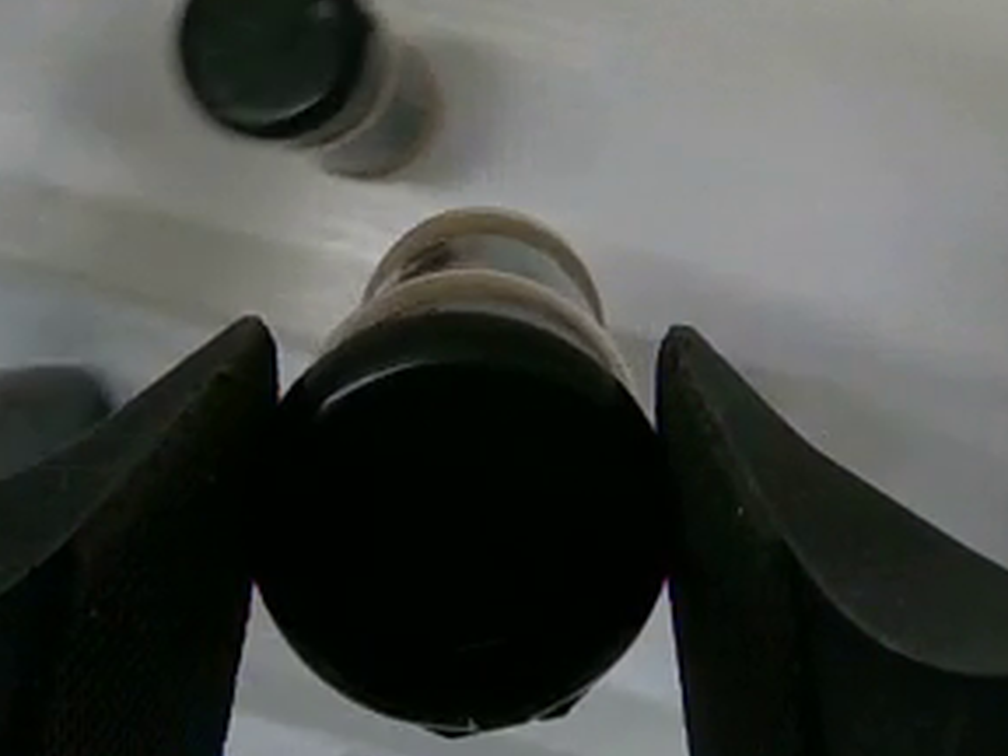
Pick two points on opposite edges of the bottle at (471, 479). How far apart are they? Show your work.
Physical size ~ 3.9 cm
Endpoints: (311, 366), (651, 606)
Size in the image = sqrt((651 - 311)**2 + (606 - 366)**2) = 416 px
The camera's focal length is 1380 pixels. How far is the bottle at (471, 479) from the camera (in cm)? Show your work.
Depth = focal length * physical size / size in the image = 1380 * 3.9 / 416 = 12.9 cm
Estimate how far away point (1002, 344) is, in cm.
35.8
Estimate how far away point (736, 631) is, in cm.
9.1
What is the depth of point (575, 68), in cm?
37.5
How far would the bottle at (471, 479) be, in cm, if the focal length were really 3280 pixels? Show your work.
Depth = focal length * physical size / size in the image = 3280 * 3.9 / 416 = 30.8 cm
